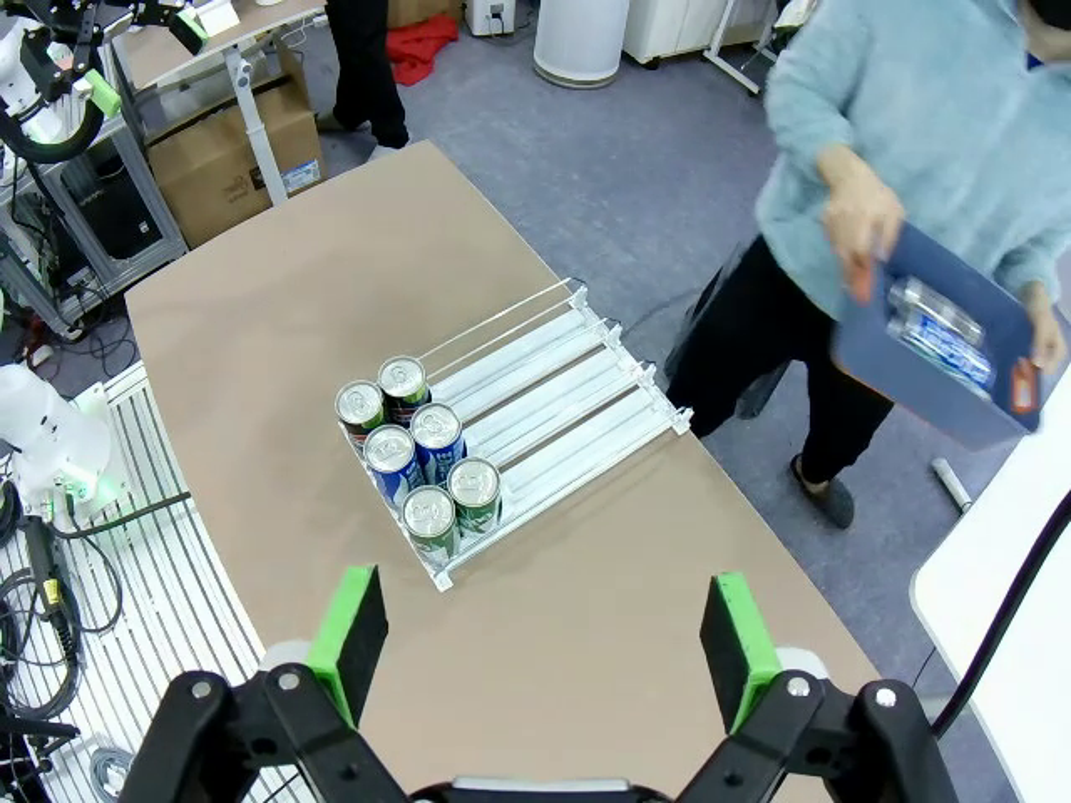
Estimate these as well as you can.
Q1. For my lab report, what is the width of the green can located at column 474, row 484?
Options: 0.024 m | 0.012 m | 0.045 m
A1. 0.045 m

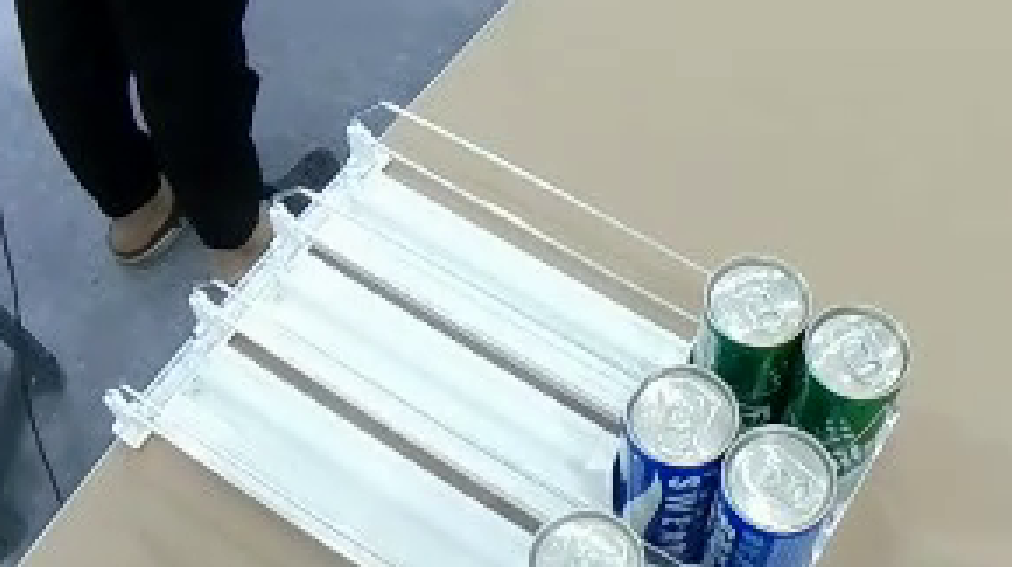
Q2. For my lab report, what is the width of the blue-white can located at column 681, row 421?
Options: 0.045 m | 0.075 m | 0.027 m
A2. 0.045 m

